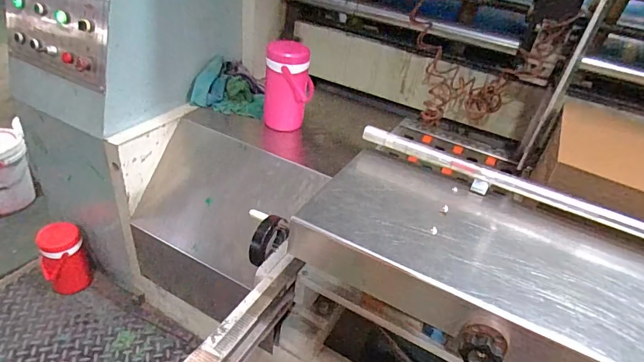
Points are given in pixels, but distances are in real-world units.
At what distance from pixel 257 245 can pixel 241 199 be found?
27.4 cm

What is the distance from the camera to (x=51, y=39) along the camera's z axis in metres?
1.037

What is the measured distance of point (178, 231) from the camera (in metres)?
1.171

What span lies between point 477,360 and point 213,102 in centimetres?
102.1

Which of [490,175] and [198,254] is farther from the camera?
[198,254]

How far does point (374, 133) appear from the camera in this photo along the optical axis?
2.935 feet

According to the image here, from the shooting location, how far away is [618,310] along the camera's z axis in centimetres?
62.2

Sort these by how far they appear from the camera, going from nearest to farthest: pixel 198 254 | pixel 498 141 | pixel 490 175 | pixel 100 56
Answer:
1. pixel 490 175
2. pixel 100 56
3. pixel 198 254
4. pixel 498 141

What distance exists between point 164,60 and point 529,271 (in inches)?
40.53

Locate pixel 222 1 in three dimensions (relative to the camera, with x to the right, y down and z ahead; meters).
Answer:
(-0.302, -0.547, 1.247)

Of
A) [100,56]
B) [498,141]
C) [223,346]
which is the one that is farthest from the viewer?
[498,141]

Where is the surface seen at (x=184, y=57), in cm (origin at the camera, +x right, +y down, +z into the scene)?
(-40.2, -36.3, 120.4)

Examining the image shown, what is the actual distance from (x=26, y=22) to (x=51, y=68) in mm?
140

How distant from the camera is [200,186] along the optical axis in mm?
1179

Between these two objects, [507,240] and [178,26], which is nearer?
[507,240]

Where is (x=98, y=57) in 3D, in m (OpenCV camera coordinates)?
(-0.542, -0.300, 0.995)

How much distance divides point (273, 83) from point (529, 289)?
2.605 feet

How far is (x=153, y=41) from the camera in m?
1.085

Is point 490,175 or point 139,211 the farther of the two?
point 139,211

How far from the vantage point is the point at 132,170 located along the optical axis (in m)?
1.137

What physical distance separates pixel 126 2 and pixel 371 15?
70.9 centimetres

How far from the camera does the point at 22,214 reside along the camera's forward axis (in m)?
2.190

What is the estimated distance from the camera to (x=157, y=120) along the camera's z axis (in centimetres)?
116.7
